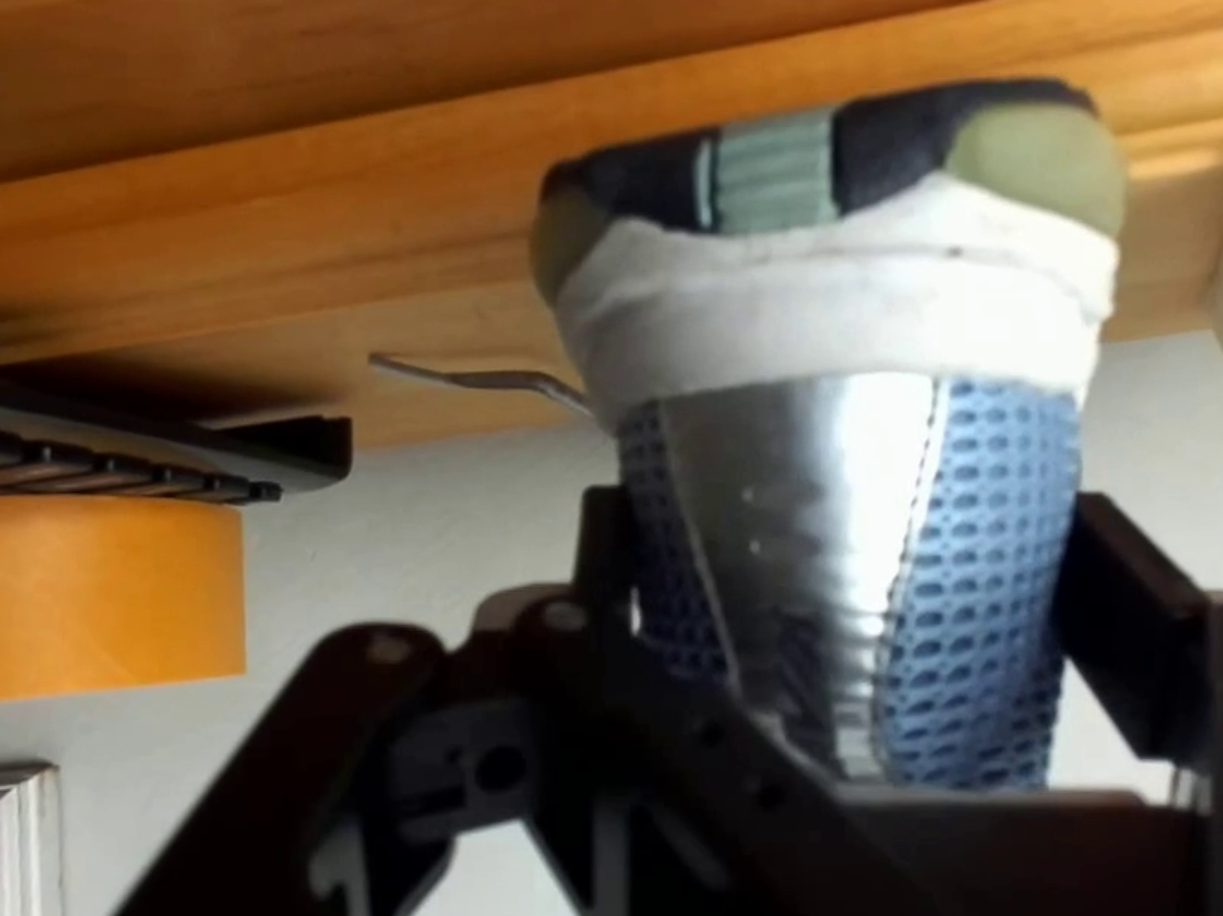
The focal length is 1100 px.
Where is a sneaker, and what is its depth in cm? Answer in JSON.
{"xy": [826, 272], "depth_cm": 13.0}
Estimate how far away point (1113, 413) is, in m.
0.435
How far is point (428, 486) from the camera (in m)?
0.474
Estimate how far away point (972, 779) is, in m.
0.141
